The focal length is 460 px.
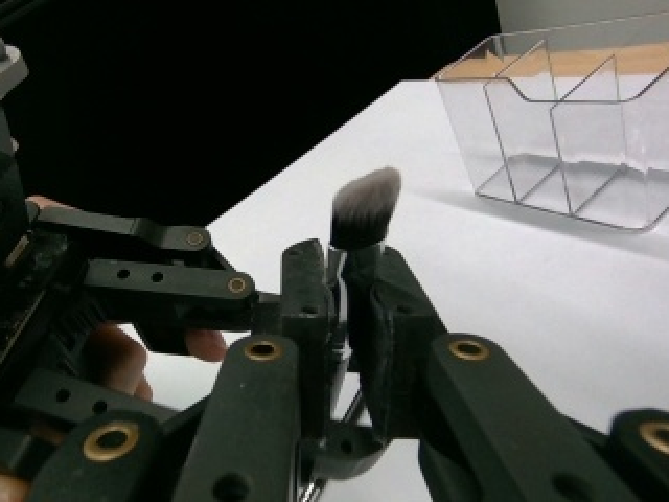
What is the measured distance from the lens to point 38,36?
79.0 centimetres

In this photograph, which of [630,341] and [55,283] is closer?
[55,283]

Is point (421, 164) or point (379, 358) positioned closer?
point (379, 358)

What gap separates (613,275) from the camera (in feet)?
0.856

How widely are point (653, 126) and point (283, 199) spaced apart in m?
0.354

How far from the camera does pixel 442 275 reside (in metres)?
0.316

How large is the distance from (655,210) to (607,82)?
80mm

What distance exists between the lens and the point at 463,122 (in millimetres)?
326

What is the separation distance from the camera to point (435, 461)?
0.249ft

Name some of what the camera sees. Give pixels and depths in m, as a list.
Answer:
- makeup brush [364, 208]: 0.088 m

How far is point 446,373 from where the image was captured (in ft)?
0.227

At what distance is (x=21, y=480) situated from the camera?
0.100 metres

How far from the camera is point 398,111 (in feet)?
1.887

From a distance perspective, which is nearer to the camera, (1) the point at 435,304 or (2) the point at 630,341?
(2) the point at 630,341

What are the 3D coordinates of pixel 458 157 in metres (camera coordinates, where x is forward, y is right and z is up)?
(0.424, 0.112, 0.085)

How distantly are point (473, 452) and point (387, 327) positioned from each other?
0.089 feet

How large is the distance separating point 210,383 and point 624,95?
32.6cm

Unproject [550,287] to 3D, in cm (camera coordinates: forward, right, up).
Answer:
(27.1, 12.4, -2.1)
